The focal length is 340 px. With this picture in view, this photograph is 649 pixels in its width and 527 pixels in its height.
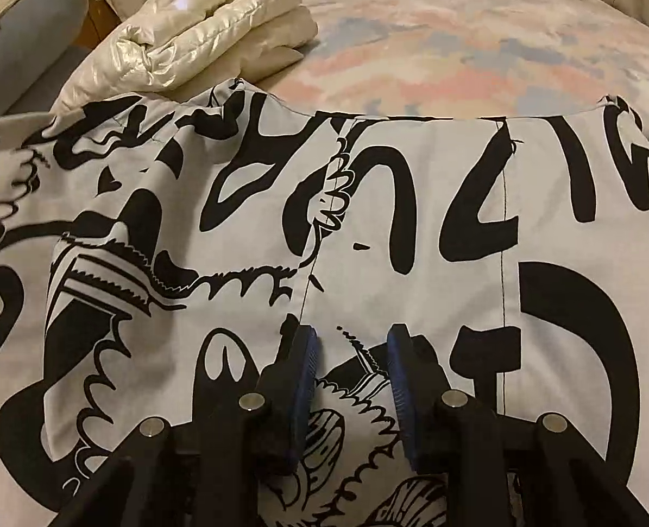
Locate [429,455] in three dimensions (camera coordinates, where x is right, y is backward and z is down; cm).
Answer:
(2.4, -6.6, 4.5)

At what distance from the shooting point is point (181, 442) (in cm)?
7.1

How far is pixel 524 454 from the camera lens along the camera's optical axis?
0.060 metres

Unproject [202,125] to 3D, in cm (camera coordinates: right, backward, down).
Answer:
(-7.9, -19.2, -8.7)

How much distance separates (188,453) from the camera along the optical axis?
2.71 inches

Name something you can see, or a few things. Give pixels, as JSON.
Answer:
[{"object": "folded white jacket", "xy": [205, 26]}, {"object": "bed", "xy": [471, 43]}]

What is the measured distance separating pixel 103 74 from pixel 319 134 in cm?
26.8

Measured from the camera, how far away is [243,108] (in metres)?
0.203

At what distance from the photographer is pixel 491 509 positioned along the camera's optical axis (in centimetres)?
4.2

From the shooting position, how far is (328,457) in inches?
3.87

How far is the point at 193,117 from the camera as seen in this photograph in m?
0.191

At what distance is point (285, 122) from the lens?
0.203 m

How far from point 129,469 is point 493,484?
0.263 feet
